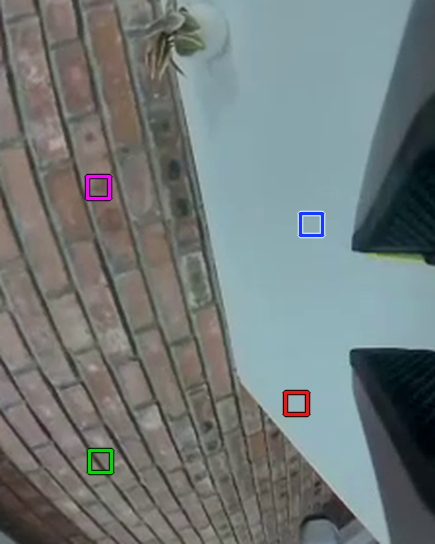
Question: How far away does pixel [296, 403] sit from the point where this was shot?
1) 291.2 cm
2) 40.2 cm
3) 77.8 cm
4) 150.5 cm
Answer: 2

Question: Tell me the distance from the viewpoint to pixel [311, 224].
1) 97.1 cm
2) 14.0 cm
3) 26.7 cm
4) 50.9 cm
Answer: 3

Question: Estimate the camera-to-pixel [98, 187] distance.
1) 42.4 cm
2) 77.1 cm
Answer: 1

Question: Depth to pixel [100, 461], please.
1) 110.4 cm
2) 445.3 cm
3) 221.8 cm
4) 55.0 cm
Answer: 4

